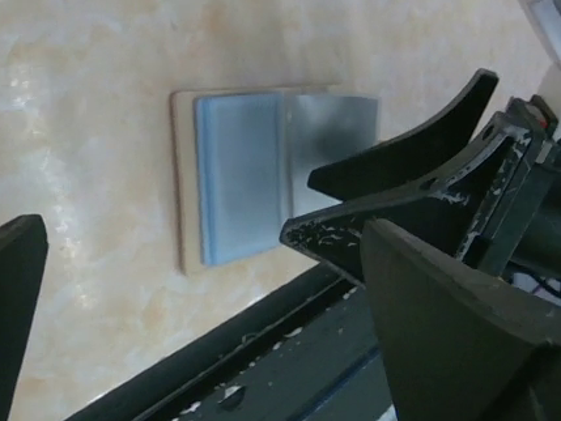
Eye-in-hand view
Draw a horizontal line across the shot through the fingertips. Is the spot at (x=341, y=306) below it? Yes.
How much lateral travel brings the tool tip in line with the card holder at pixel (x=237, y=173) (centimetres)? Approximately 2.2 centimetres right.
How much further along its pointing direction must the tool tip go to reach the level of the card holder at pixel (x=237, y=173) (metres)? About 0.125 metres along the axis.
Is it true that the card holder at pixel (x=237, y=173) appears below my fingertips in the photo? No.
